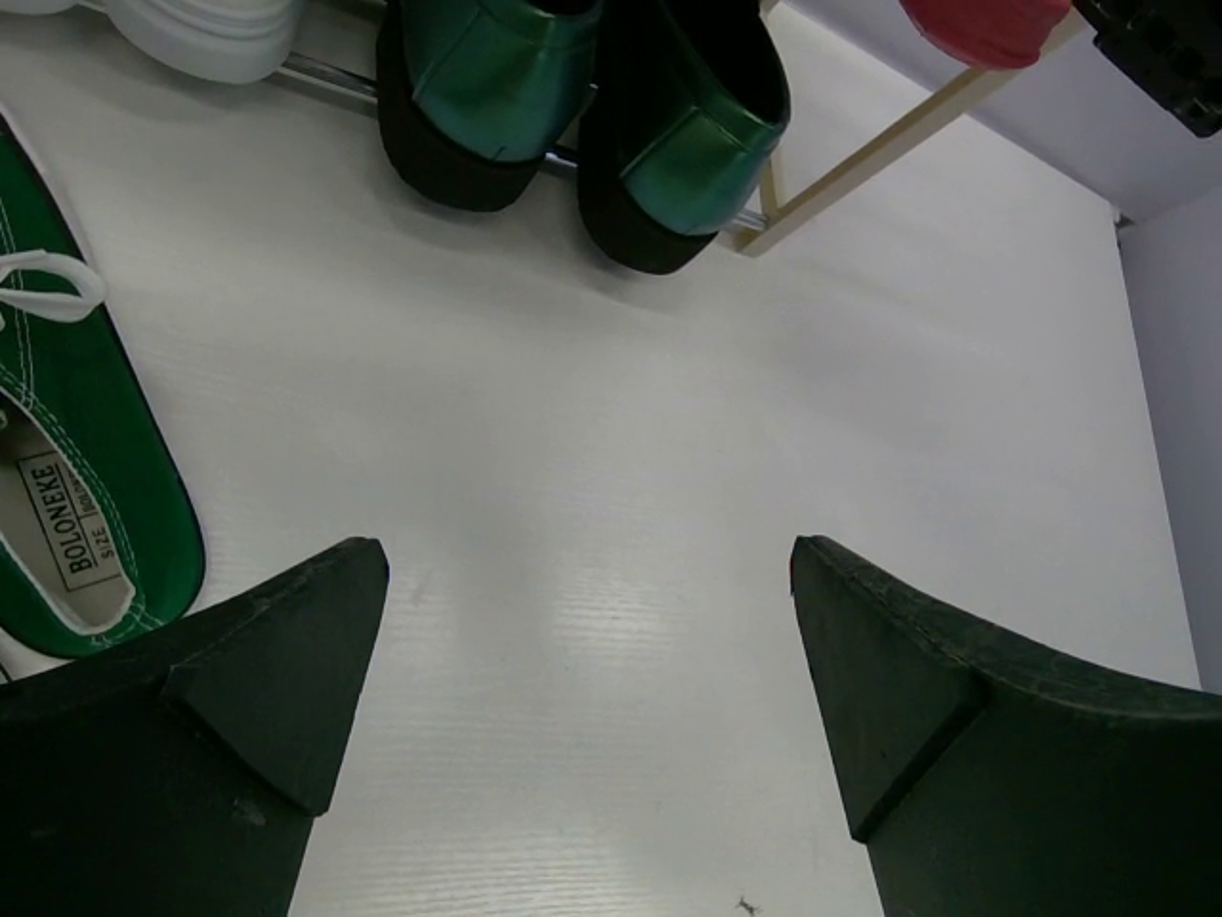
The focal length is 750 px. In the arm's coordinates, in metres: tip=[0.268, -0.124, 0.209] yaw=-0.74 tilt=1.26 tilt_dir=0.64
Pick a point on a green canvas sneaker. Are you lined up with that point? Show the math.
Green canvas sneaker: at (96, 444)
Going straight down, the gripper lands at: (362, 639)
Gap right in the picture ≈ -0.101 m
Gap up in the picture ≈ 0.053 m
Picture right, in the arm's axes = (cos(yaw), sin(yaw)) = (cos(-0.74), sin(-0.74)) = (0.738, -0.674)
Picture up, in the arm's axes = (-sin(yaw), cos(yaw)) = (0.674, 0.738)
Move = gap right × picture right + gap up × picture up = -0.101 × (0.738, -0.674) + 0.053 × (0.674, 0.738) = (-0.039, 0.107) m
Goal = tip + move = (0.268, -0.124) + (-0.039, 0.107) = (0.229, -0.017) m
Distance to move = √((-0.039)² + 0.107²) = 0.114 m
Lined up (within 0.02 m)? 0.114 ≥ 0.02, so no
